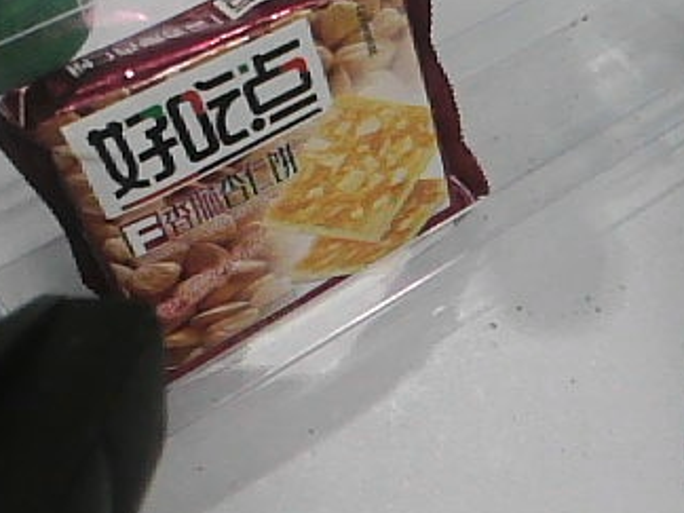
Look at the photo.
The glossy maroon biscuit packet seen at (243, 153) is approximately 134 millimeters in width.
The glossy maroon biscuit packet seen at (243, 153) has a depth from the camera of 329 millimeters.
